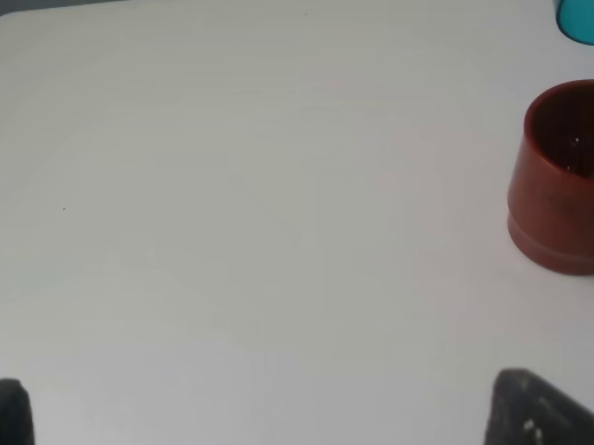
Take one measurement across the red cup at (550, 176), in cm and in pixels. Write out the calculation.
Physical size ≈ 10.7 cm
Edge pixels: (550, 88), (550, 269)
Apparent size = 269 - 88 = 181 px
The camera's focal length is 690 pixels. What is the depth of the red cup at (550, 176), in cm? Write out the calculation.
Depth = focal length · physical size / apparent size = 690 · 10.7 / 181 = 40.8 cm
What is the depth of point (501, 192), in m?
0.472
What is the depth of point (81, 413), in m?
0.401
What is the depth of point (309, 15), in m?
0.628
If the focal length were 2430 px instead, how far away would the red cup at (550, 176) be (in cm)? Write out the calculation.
Depth = focal length · physical size / apparent size = 2430 · 10.7 / 181 = 143.7 cm
